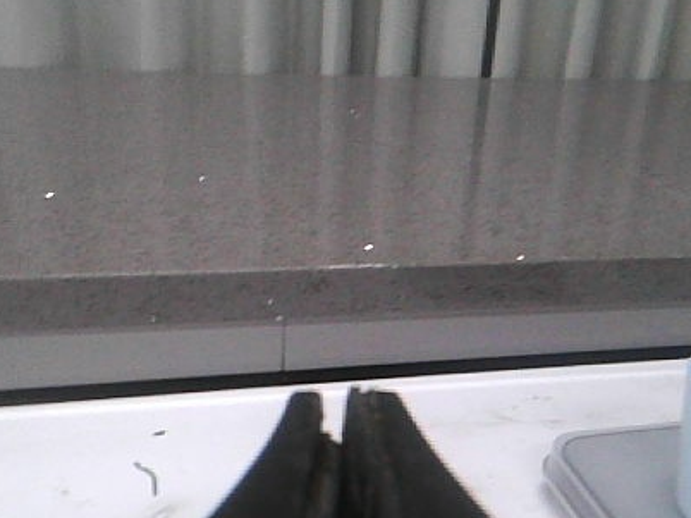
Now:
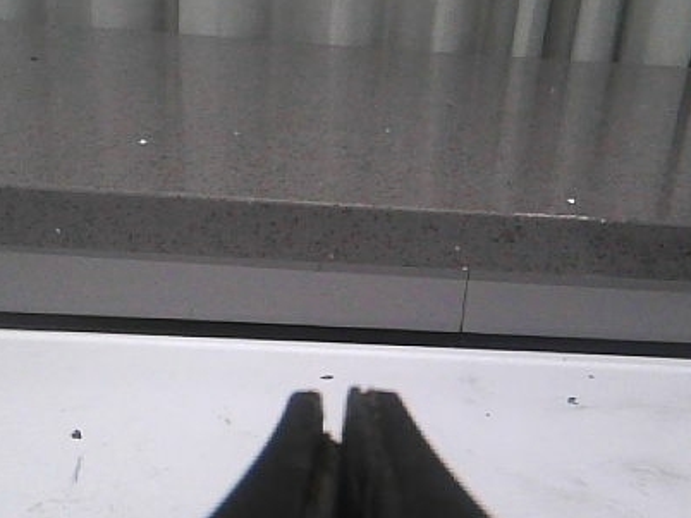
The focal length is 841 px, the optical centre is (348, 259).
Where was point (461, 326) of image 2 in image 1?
[282, 365]
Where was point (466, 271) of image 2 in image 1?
[281, 319]
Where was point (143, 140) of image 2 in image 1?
out of view
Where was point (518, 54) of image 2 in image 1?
[326, 71]
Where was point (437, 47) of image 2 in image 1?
[249, 68]
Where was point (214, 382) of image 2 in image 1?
[47, 456]
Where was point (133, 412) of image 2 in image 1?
out of view
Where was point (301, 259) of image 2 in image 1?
[124, 325]
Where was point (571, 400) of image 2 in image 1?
hidden
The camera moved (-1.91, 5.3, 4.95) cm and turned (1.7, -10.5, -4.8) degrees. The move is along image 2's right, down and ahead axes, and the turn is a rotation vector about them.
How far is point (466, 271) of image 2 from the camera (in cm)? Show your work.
Match in image 1: (281, 319)
Lens distortion: small
With the camera's turn undone = (281, 319) rotated by (-1.7, 10.5, 4.8) degrees = (430, 345)
Parallax in y = 345 − 271 = 74 px
Pixels from centre = 345 − 259 = 86 px
Depth = (focal length × move down − pixels from centre × move ahead) ÷ parallax = (841 × 5.3 − 86 × 4.95) ÷ 74 = (4457.3 − 425.7) ÷ 74 = 4031.6 ÷ 74 = 54.5 cm
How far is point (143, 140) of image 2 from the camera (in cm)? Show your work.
Match in image 1: out of view, so can't triangulate
Estimated depth ≈ 62.4 cm
